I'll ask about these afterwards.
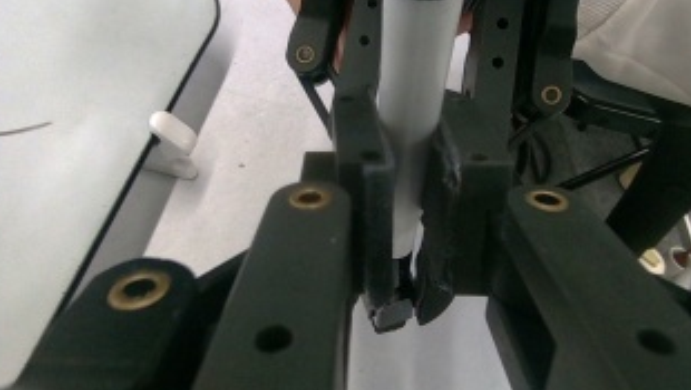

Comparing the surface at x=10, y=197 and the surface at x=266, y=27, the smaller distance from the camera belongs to the surface at x=10, y=197.
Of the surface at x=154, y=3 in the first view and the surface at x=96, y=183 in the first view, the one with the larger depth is the surface at x=154, y=3 in the first view.
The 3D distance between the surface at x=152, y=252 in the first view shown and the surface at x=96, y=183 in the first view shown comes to 0.043 metres.
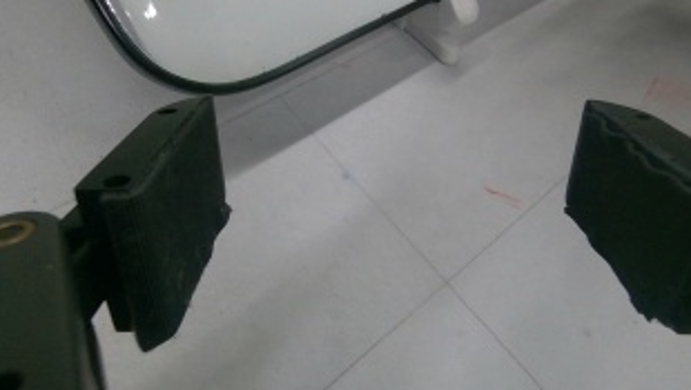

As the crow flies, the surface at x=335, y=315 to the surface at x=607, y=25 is 0.202 metres.
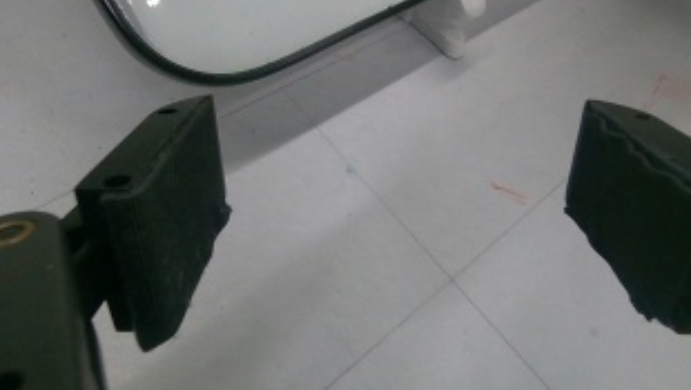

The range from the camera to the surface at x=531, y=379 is 0.142 metres.
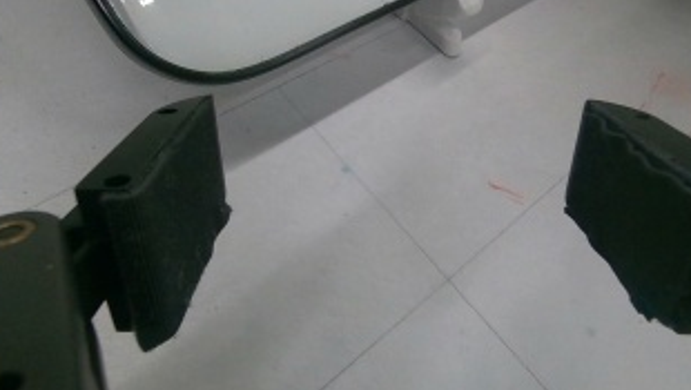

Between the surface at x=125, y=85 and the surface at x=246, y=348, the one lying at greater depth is the surface at x=125, y=85.
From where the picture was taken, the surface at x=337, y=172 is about 0.167 metres away.
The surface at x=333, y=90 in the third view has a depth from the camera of 0.186 metres.
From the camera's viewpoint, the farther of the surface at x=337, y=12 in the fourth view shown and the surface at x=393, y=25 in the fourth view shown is the surface at x=393, y=25 in the fourth view shown.
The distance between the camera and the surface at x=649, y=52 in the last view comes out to 0.222 metres.
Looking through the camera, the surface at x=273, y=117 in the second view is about 0.181 metres away.
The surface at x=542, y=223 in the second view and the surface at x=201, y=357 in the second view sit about 0.121 metres from each other.
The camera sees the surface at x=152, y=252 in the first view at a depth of 0.221 metres.
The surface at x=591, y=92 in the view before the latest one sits 0.205 metres from the camera.
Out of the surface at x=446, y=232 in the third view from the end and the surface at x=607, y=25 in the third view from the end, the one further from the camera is the surface at x=607, y=25 in the third view from the end.
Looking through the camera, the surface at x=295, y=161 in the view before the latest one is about 0.168 metres away.
